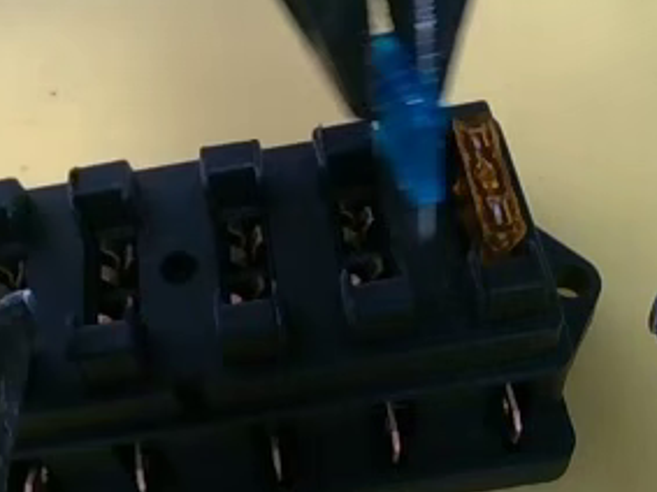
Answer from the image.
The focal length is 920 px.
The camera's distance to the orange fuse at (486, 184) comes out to 11.0 cm.
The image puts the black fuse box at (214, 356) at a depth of 10.9 cm.
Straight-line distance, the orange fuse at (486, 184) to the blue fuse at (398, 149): 1.5 cm.
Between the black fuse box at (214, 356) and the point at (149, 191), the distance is 2.7 cm.
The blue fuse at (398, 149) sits 10.0 cm from the camera.
